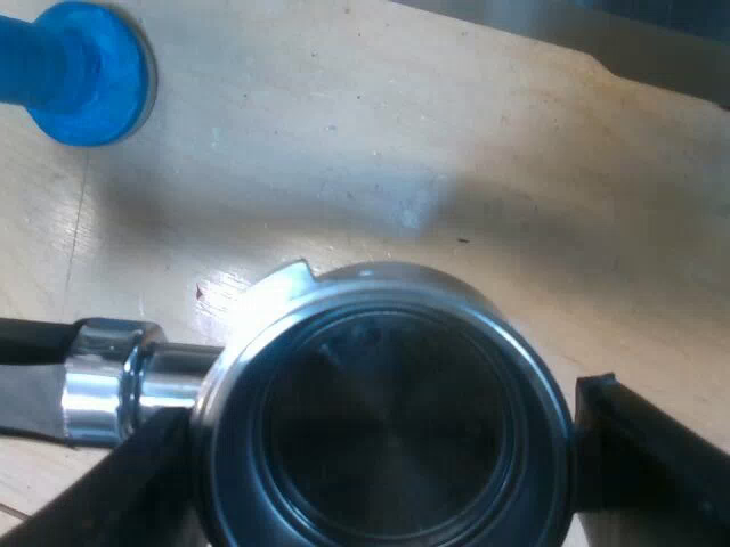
Tell me the distance from the camera to the blue tamper @ <86, 74>.
[1] 0.507 metres
[2] 1.091 metres
[3] 0.236 metres

3

Tell me the distance from the camera to the spot at pixel <681, 459>.
[1] 0.085 metres
[2] 0.142 metres

1

Tell me the distance from the camera to the spot at pixel <584, 65>.
[1] 0.396 metres
[2] 0.229 metres
[3] 0.132 metres

2

Tell me the distance from the camera to the spot at pixel <566, 462>.
[1] 0.107 metres
[2] 0.176 metres

1

Tell me the distance from the camera to the spot at pixel <481, 154>.
[1] 0.240 metres
[2] 0.058 metres
[3] 0.118 metres
[4] 0.488 metres

1

Tell me the distance from the camera to the spot at pixel <591, 259>.
[1] 0.140 metres
[2] 0.238 metres

2

